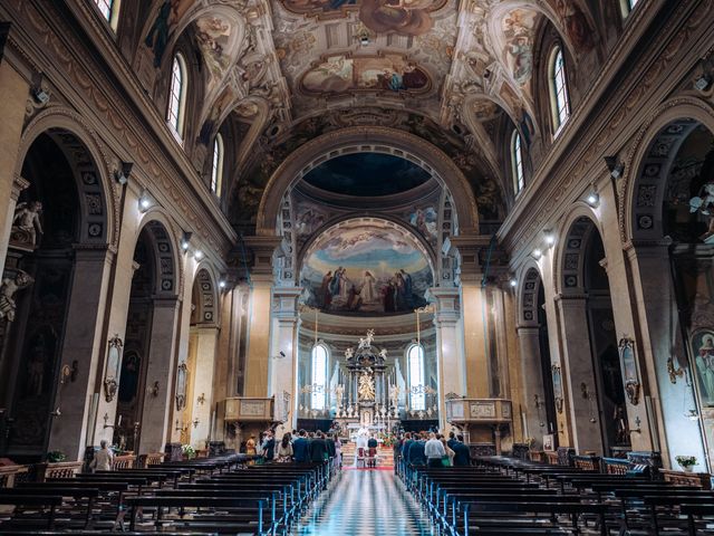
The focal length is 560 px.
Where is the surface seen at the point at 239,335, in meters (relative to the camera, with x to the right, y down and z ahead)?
(-4.18, 2.40, 20.03)

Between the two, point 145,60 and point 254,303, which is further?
point 254,303

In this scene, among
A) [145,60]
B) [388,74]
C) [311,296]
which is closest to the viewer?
[145,60]

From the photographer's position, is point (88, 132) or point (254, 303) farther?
point (254, 303)

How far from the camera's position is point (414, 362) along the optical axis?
1459 inches

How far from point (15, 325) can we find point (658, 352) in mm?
12321

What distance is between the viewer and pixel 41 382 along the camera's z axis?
1082cm

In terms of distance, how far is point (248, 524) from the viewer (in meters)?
6.11

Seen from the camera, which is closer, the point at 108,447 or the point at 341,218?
the point at 108,447

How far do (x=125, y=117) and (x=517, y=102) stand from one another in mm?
11213

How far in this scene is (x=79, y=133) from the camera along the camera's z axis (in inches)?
402

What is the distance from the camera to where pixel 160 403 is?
14.4m

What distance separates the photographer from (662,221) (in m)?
10.9

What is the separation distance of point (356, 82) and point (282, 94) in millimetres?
2791

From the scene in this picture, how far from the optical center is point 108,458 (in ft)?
33.4

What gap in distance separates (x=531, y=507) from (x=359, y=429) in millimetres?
25567

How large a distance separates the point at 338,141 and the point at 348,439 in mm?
16197

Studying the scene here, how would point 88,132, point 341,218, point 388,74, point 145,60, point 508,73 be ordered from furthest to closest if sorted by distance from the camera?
point 341,218, point 388,74, point 508,73, point 145,60, point 88,132

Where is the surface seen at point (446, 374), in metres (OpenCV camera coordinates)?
(3.74, 4.44, 23.50)

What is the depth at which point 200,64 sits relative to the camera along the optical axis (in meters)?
16.3

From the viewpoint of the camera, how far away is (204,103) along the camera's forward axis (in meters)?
16.4

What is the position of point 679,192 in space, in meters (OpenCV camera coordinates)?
(6.45, -1.50, 11.26)

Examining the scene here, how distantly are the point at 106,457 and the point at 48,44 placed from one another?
7.10 metres
